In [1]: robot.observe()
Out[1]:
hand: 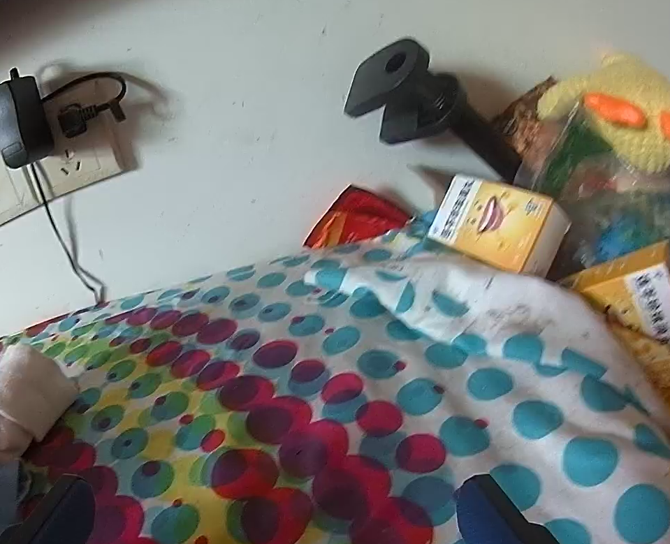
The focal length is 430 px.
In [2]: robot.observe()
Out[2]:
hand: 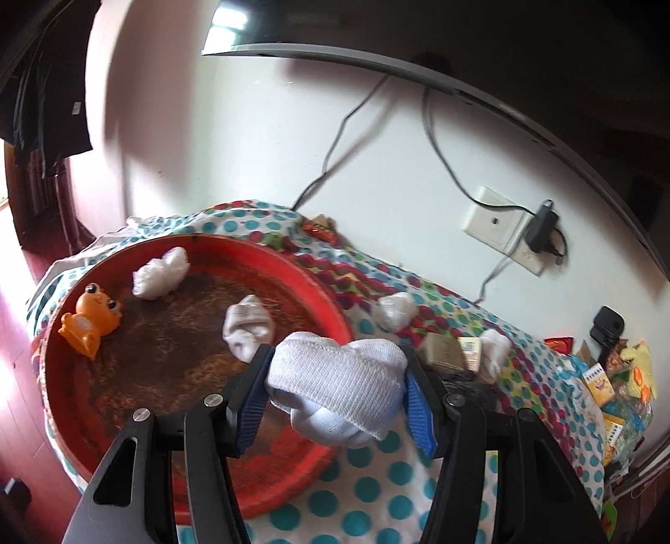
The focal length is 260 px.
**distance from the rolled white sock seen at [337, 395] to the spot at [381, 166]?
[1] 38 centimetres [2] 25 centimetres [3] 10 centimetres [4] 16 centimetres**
1

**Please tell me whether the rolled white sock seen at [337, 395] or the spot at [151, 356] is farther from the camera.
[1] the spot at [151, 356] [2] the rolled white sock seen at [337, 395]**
1

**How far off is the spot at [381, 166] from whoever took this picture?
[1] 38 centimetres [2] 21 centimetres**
1

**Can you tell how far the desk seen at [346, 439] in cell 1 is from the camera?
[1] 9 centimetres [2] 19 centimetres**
2

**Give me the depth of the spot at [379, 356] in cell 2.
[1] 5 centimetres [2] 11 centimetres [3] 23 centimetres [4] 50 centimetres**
2

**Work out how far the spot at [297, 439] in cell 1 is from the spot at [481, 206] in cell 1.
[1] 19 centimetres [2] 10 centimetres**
1

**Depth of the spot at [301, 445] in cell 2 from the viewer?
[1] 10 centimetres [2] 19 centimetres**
2

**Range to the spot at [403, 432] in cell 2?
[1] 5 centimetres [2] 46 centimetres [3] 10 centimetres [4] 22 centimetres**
4

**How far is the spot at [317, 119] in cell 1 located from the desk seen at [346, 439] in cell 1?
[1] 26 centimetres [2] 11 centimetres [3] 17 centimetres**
1

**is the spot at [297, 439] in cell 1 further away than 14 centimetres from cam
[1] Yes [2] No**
1

